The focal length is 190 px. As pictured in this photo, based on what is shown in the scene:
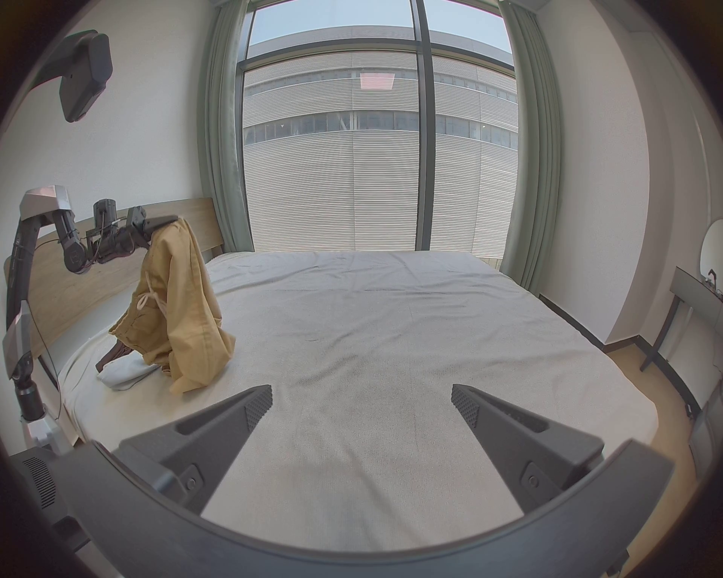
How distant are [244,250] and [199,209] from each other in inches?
18.72

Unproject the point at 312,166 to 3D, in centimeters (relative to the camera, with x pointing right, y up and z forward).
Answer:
(-36.4, 91.9, 129.1)

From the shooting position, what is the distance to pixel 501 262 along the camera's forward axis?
1.43 metres

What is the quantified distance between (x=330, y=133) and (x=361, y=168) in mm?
361

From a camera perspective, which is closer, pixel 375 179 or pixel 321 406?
pixel 321 406

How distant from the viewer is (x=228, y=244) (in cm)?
137.8

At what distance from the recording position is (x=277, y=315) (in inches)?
24.27

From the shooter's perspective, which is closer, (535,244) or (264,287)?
(264,287)

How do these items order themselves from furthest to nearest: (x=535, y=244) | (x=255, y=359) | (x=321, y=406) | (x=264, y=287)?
(x=535, y=244) > (x=264, y=287) > (x=255, y=359) > (x=321, y=406)

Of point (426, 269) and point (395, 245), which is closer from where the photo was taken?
point (426, 269)

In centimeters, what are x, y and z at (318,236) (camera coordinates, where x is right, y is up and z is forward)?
(-33.6, 41.7, 149.5)

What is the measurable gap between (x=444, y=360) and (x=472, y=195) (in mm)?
1358

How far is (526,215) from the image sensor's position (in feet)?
3.67

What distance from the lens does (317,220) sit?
145.1 centimetres

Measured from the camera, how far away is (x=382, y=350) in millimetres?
462

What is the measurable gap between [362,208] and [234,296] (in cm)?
108.0

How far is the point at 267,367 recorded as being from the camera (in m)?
0.41

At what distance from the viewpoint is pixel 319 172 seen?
1309mm

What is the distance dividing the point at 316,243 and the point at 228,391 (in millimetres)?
1311

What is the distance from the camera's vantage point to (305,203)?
4.590ft

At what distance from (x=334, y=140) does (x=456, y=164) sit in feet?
2.97

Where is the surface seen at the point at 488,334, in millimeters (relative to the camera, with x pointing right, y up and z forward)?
(367, -129, 495)

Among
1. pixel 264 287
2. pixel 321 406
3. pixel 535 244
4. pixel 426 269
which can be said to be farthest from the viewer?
pixel 535 244
